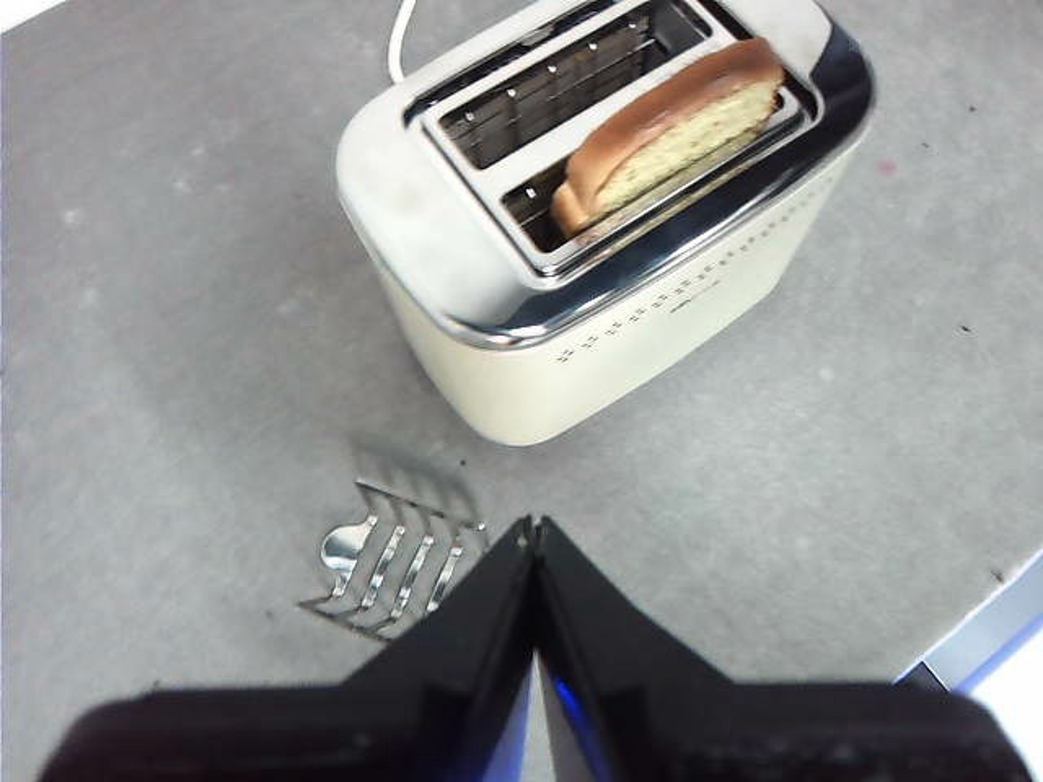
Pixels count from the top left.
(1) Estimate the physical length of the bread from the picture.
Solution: 10.6 centimetres
